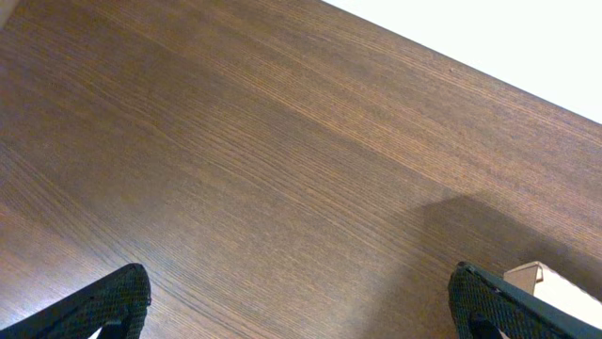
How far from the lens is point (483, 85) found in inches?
14.86

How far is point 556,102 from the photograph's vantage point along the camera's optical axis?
36.8 cm

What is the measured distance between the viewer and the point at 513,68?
14.69 inches

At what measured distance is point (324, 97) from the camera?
1.268ft

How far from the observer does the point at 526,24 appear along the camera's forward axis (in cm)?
36.8

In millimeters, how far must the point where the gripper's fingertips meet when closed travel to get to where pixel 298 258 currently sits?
277

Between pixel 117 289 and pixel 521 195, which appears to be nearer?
pixel 117 289

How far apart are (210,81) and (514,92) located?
0.38 m

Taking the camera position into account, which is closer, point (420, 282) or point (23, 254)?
point (420, 282)

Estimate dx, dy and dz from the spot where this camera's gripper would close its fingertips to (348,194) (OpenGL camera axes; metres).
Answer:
(0.057, 0.005, -0.274)

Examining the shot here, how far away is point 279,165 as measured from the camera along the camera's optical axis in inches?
14.90

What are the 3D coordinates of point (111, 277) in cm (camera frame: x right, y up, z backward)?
(-5.1, -2.9, -8.1)

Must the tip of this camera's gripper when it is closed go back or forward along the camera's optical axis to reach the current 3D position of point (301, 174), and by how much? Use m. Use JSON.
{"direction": "forward", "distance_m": 0.280}

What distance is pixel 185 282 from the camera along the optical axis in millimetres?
366

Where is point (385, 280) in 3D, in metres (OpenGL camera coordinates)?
(0.097, -0.127, -0.354)

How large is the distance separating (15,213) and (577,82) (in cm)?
71.9

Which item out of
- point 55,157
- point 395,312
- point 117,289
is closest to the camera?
point 117,289

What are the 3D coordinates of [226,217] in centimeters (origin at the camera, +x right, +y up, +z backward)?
(-9.2, -5.8, -37.4)

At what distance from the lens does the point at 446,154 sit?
36.9 cm

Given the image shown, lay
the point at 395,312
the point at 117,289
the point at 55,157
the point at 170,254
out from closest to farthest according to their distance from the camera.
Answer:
the point at 117,289 → the point at 395,312 → the point at 170,254 → the point at 55,157

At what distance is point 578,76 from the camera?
1.190ft

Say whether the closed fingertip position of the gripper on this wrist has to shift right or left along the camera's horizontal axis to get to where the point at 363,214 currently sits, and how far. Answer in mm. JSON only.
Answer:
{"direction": "right", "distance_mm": 75}

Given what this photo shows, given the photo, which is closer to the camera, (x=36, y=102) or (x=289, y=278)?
(x=289, y=278)

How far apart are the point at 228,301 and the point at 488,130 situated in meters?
0.38

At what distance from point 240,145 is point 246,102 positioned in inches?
2.24

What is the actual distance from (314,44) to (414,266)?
0.988 feet

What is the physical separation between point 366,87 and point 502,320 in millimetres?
345
